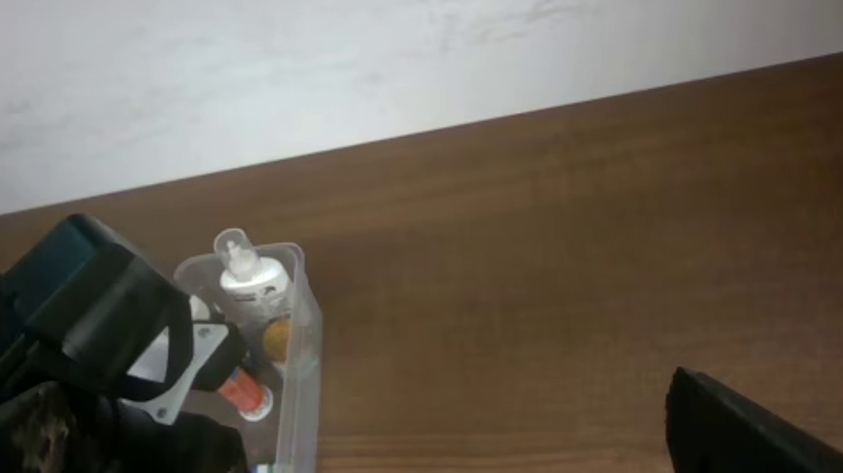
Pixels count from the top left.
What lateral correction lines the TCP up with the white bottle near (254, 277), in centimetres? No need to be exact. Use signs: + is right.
-9
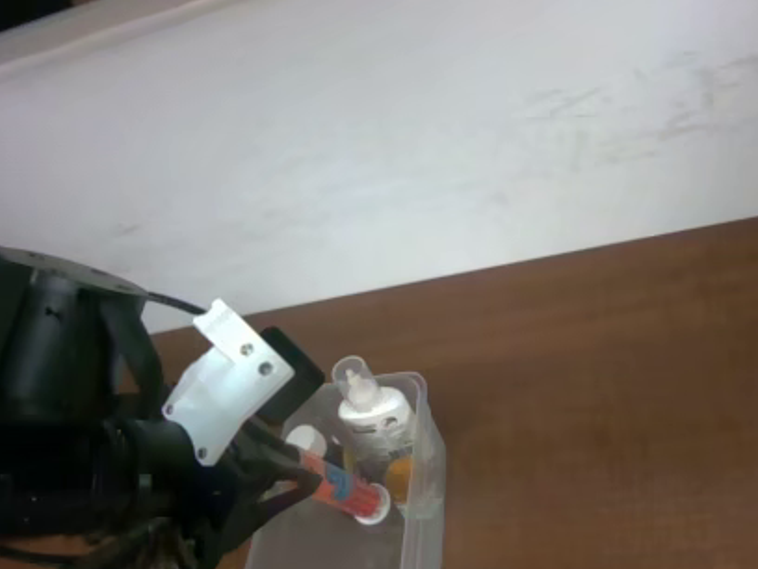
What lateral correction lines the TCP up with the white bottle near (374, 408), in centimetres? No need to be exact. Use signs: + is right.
-9
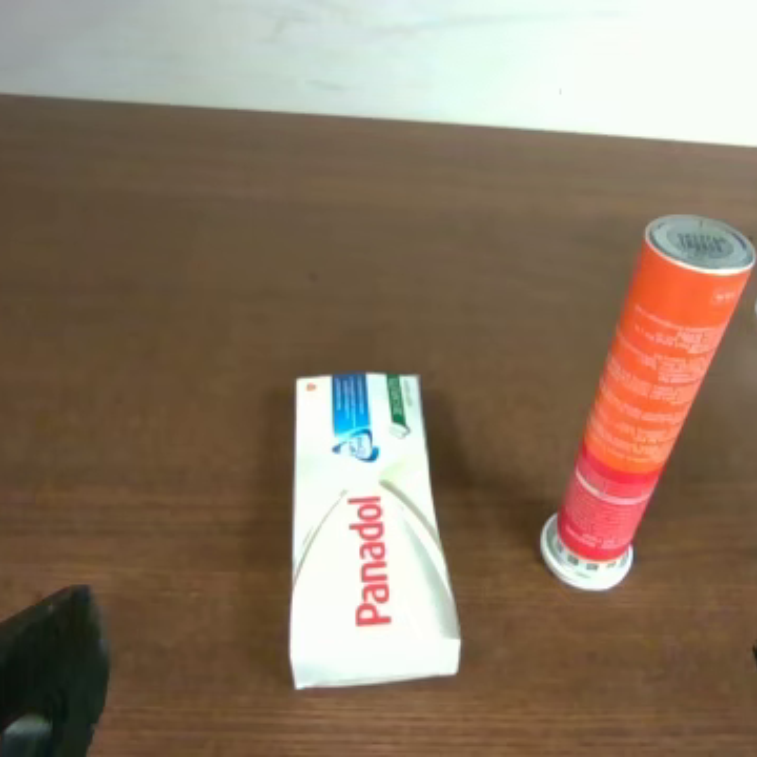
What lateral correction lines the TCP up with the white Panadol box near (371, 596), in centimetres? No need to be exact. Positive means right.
-2
